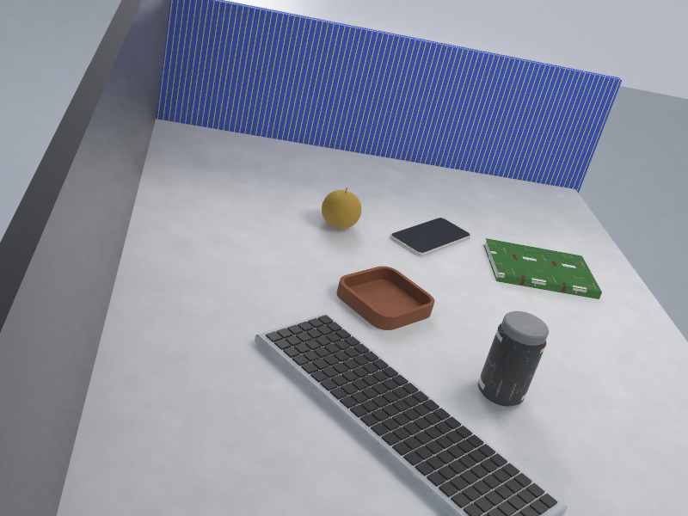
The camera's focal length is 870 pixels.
Query: Need depth of the tray seen at (385,297) from the camera.
[A] 1.35 m
[B] 4.95 m
[C] 2.59 m
Result: [A] 1.35 m
Query: From where this photo was taken, how far away is point (512,342)?
[A] 3.62 m
[B] 2.46 m
[C] 1.13 m
[D] 1.67 m
Result: [C] 1.13 m
Query: Please identify which of the jar seen at (513,359) and the phone seen at (430,236) is nearest the camera.
[A] the phone
[B] the jar
Result: [B] the jar
